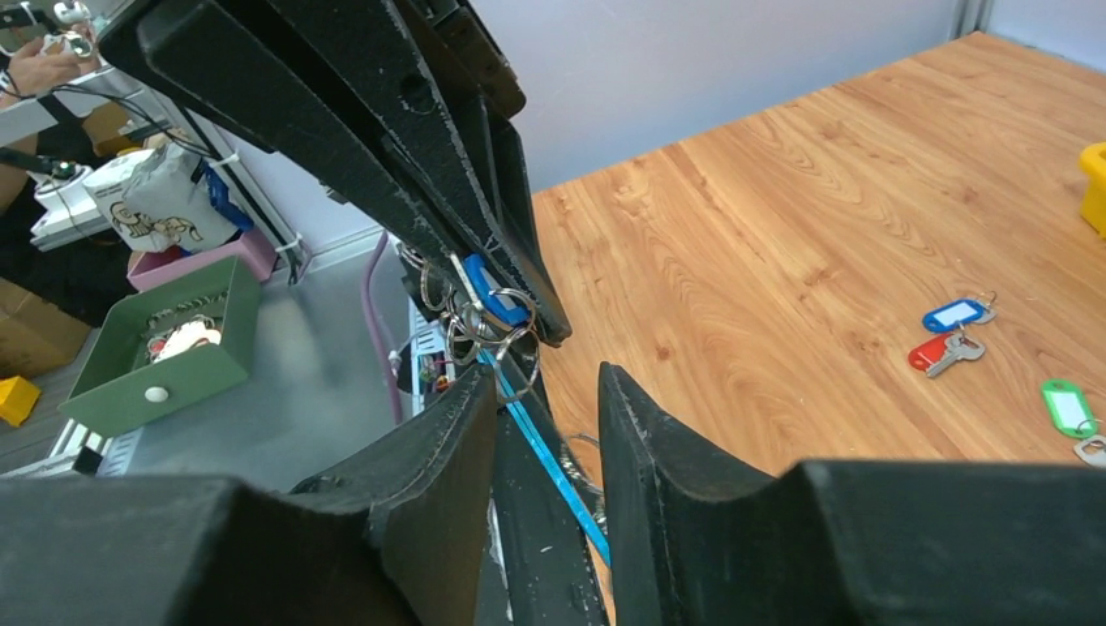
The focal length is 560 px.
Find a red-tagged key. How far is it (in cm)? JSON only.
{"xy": [927, 352], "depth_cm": 44.5}
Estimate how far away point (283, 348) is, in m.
0.683
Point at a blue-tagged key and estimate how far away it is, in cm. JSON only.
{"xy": [965, 312], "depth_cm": 45.9}
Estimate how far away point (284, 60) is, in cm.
12.4
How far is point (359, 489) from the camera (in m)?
0.069
